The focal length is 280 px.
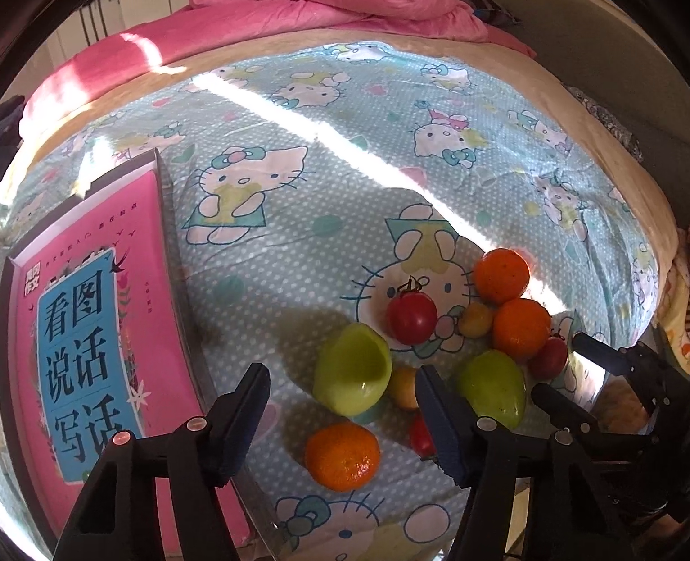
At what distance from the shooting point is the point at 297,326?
16.1 centimetres

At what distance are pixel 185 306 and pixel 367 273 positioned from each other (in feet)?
0.380

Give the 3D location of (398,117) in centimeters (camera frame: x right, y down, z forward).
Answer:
(5.9, -18.3, 26.9)

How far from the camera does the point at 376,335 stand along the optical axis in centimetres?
14.3

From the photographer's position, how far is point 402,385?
0.142 metres

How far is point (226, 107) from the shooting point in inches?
10.27

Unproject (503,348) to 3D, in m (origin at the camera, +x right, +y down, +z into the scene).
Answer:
(0.100, 0.041, 0.151)

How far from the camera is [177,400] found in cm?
12.7

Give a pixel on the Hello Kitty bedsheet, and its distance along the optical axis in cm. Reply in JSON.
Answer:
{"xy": [306, 204], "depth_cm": 20.1}

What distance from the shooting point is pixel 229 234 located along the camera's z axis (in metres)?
0.183

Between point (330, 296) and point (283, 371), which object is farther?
point (330, 296)

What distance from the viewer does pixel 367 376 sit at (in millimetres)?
128

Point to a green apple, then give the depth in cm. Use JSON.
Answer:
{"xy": [353, 376], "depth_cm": 12.7}

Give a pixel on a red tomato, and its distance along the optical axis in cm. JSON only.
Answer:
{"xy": [412, 317], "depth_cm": 15.3}

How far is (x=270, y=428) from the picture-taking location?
13.6 cm

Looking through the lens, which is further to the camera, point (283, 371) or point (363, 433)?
point (283, 371)

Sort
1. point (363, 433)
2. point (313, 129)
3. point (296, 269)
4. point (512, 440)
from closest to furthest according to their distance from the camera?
point (512, 440), point (363, 433), point (296, 269), point (313, 129)

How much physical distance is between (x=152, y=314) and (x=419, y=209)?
0.207 m

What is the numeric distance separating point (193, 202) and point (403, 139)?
203 millimetres

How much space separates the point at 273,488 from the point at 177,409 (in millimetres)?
71

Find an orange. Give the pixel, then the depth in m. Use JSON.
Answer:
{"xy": [343, 457], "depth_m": 0.112}

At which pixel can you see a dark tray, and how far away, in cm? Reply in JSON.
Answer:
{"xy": [182, 303], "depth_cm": 13.8}
